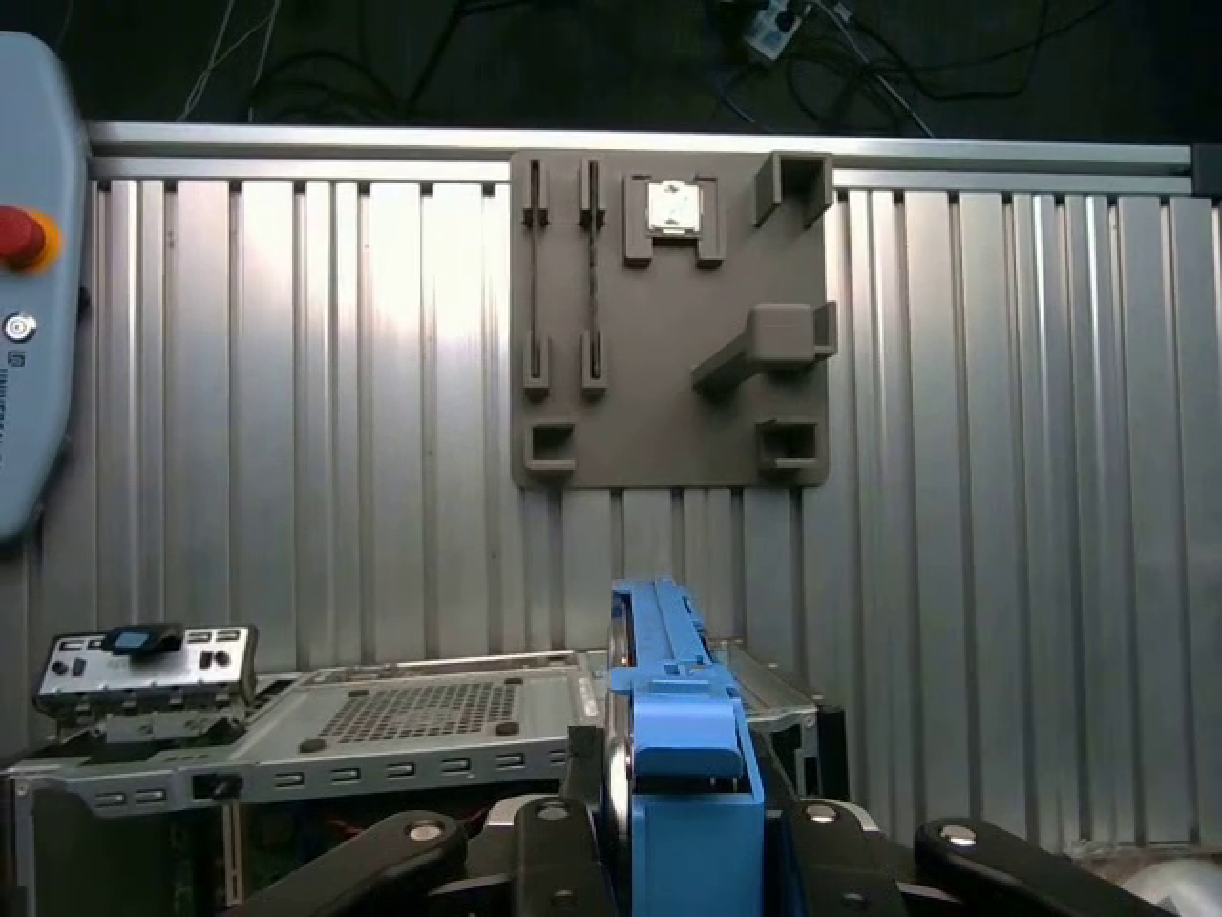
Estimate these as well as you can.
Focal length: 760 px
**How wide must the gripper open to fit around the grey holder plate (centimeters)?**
Approx. 20.1 centimeters.

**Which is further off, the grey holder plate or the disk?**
The grey holder plate.

